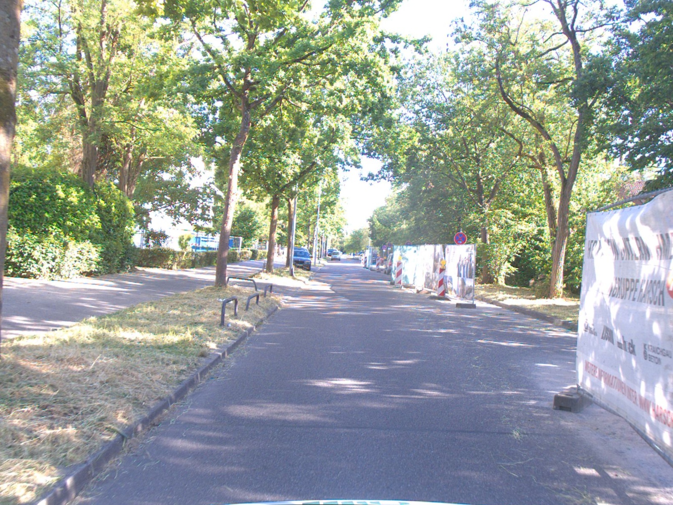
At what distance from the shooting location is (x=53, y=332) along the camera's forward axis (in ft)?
32.5

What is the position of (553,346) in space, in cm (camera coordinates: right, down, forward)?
(398, 163, 1255)

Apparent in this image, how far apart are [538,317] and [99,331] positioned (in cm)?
1349

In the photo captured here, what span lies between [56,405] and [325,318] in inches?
420

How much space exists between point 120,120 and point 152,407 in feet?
63.4

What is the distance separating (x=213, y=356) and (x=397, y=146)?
2348cm

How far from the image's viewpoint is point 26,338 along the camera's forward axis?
908 centimetres

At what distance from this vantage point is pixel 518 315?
1952cm

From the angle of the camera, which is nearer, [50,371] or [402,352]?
[50,371]

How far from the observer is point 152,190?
118ft

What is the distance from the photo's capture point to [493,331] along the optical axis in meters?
14.4

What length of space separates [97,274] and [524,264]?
24992 millimetres

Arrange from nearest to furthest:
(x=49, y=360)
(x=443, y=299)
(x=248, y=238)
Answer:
(x=49, y=360)
(x=443, y=299)
(x=248, y=238)

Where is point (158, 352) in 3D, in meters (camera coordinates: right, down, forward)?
(-2.23, 1.20, 8.49)

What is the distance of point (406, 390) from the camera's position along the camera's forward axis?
7.79m

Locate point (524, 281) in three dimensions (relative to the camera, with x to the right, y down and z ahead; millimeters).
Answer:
(10512, 1531, 38319)

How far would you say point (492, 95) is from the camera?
24779 millimetres

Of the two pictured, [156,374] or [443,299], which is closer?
[156,374]

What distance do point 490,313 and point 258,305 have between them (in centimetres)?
729

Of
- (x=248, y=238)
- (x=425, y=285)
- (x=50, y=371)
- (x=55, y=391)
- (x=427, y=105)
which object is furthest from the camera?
(x=248, y=238)

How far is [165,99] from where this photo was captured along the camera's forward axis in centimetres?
2122

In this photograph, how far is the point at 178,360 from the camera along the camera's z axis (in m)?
8.00

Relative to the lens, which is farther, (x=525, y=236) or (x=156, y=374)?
(x=525, y=236)
